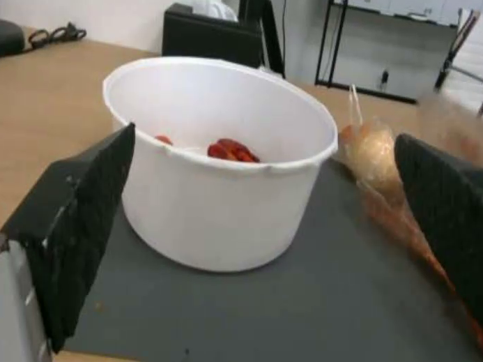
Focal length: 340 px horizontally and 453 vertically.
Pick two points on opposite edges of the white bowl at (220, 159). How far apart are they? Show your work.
Physical size ~ 21.9 cm
Edge pixels: (220, 61), (220, 270)
Apparent size = 270 - 61 = 209 px
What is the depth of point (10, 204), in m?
0.318
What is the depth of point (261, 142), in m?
0.418
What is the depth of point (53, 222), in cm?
7.8
